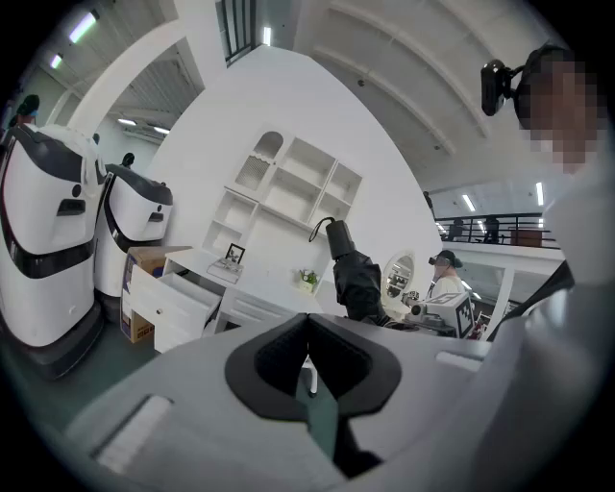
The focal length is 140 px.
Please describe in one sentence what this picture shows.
A fisheye view from a gripper shows a bright indoor space with white furniture, large white-and-black machines on the left, and people wearing headgear on the right.

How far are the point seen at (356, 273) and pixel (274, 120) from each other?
Around 180 cm.

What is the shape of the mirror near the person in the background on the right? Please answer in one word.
Oval

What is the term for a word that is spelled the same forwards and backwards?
A palindrome

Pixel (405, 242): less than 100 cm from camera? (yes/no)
No.

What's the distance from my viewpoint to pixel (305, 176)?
Around 137 cm.

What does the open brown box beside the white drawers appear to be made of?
Cardboard

